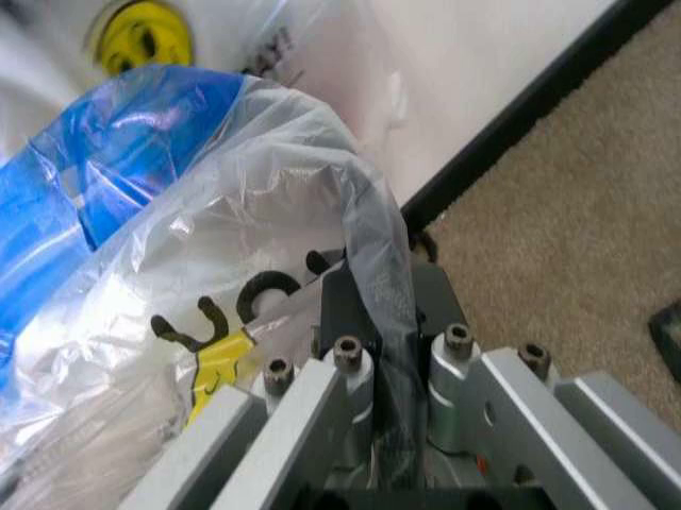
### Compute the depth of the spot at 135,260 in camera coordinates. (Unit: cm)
About 13.9 centimetres

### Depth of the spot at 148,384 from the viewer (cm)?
About 15.5 centimetres

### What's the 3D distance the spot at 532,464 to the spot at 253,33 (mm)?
About 270 millimetres

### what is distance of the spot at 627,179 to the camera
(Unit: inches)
About 14.1 inches

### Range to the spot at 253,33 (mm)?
About 260 millimetres

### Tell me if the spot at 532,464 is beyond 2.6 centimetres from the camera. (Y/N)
Y

